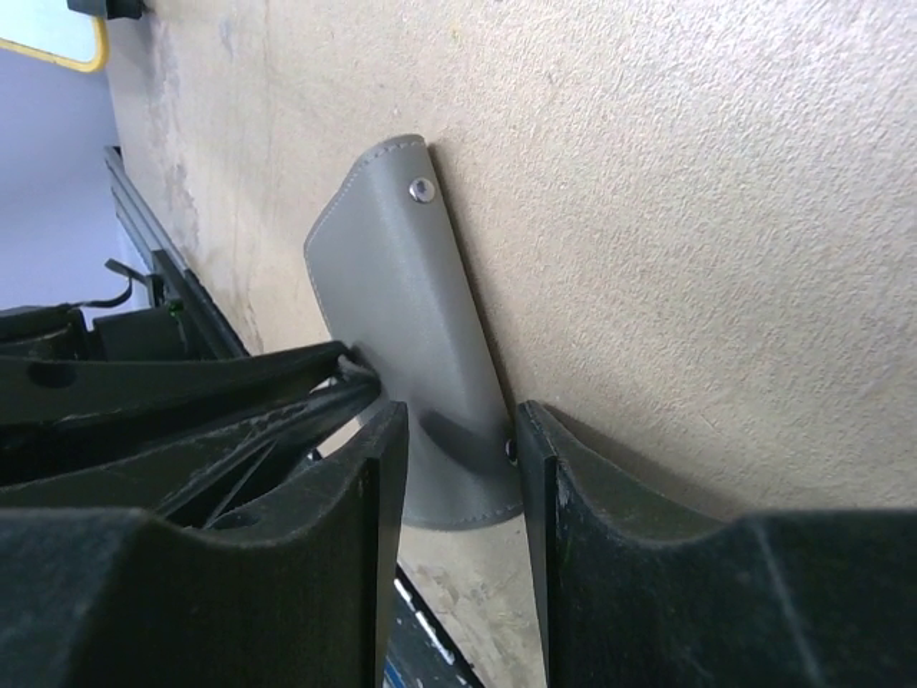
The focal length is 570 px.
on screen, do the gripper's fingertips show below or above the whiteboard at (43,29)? below
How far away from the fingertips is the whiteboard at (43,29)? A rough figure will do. 41 centimeters
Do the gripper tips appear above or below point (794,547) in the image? above
